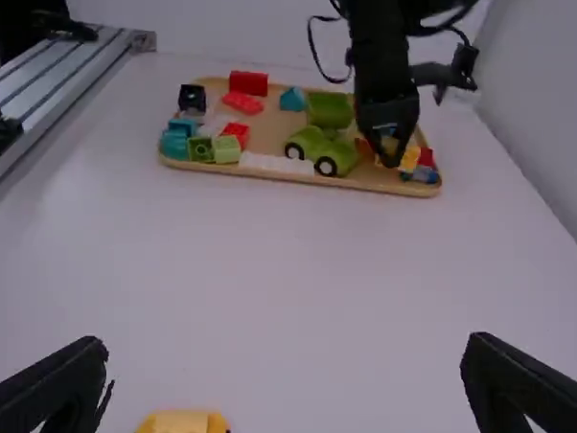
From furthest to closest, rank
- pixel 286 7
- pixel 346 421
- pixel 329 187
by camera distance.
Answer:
pixel 286 7
pixel 329 187
pixel 346 421

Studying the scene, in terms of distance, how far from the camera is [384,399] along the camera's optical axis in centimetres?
28.6

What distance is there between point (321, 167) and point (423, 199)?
137 millimetres

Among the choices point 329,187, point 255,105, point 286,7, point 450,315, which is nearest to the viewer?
point 450,315

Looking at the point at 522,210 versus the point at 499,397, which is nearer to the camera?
the point at 499,397

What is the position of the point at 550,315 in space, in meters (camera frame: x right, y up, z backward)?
(0.258, -0.098, -0.368)

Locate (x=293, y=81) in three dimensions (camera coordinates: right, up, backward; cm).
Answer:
(1.0, 25.6, -71.6)

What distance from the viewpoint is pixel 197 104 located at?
20.58 inches

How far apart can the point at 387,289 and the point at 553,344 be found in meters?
0.155

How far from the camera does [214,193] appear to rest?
1.460 ft

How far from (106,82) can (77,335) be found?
48.2 cm

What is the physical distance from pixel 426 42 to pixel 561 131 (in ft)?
1.061

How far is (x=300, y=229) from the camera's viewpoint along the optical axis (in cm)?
41.6

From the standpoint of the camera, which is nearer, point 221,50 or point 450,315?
point 450,315

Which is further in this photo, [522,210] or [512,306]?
[522,210]

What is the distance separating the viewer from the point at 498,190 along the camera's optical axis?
52.5 centimetres

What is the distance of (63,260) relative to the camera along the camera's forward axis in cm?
34.7

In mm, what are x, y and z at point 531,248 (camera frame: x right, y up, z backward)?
(286, -38, -441)

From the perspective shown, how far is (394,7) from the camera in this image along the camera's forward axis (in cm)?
34.7

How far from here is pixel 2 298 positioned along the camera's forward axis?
1.018ft

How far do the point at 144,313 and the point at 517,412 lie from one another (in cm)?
29.5

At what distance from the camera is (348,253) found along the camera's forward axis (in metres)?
0.398

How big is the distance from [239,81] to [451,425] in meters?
0.559
